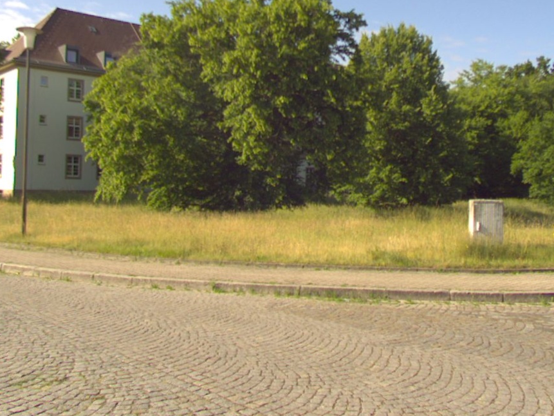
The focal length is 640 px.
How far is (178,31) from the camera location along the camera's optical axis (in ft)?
96.5

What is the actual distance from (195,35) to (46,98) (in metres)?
33.0

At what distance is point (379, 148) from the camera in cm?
3920

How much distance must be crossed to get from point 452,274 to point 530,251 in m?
1.97

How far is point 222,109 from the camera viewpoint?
2979 centimetres

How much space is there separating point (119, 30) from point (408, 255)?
213 ft

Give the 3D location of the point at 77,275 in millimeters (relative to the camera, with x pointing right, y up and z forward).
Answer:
(-3562, -1161, 11755)

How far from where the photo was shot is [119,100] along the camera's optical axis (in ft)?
96.8

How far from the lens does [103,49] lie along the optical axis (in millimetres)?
65674

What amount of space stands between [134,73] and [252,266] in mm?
18191

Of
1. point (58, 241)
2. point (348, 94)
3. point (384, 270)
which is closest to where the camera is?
point (384, 270)

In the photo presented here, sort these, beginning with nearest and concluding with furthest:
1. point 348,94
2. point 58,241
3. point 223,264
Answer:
1. point 223,264
2. point 58,241
3. point 348,94

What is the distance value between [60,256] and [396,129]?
94.2 ft

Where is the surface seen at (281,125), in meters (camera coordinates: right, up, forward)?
(0.23, 3.76, 29.85)

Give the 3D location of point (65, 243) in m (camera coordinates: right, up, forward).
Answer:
(-4.90, -0.78, 15.23)

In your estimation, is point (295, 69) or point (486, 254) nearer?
point (486, 254)

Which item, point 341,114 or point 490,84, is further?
point 490,84

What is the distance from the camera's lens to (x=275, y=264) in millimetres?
12009

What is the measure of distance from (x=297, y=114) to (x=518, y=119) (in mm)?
49063

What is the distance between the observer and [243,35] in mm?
25990

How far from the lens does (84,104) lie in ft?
199

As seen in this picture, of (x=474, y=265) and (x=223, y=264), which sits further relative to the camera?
(x=223, y=264)

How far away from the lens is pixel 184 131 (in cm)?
3070
